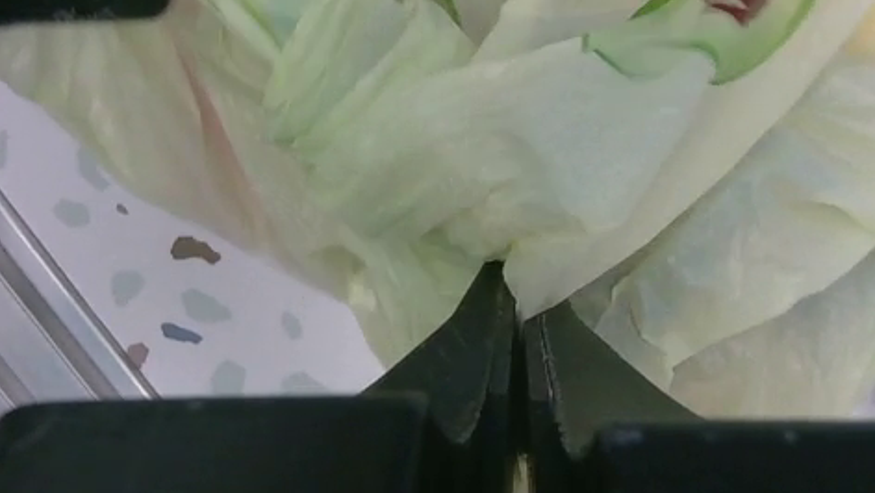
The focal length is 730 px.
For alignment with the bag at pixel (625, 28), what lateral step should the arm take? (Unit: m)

0.019m right

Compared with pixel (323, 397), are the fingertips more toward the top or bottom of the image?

top

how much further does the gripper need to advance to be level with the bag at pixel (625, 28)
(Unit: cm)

2.4cm

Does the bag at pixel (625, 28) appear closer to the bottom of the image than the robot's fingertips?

no

